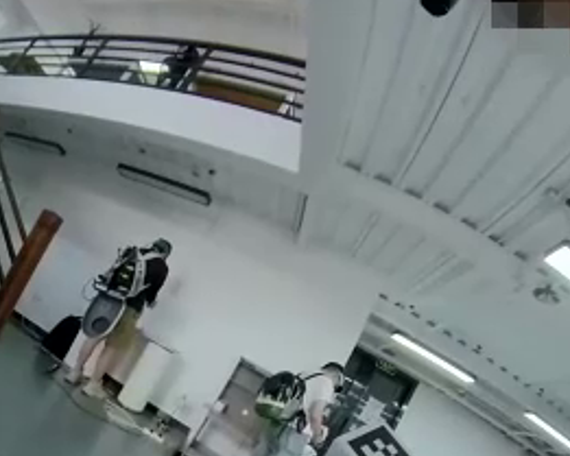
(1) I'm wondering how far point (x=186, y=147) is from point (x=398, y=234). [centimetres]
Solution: approximately 201.6 centimetres
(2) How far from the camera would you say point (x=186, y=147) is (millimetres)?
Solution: approximately 2960 millimetres
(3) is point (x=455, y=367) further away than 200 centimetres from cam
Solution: yes
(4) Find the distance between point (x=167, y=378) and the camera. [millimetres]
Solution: approximately 3078 millimetres
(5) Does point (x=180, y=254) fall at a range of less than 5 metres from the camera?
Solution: yes
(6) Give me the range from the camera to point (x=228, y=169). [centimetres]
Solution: approximately 346.4 centimetres
